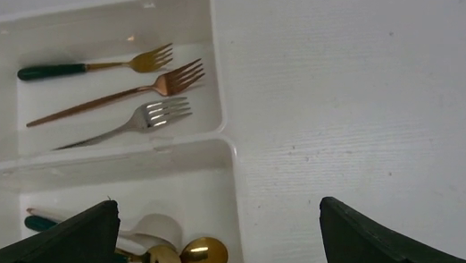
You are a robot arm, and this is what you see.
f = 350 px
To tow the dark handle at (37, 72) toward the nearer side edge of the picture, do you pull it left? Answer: yes
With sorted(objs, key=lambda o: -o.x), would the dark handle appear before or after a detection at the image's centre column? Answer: after
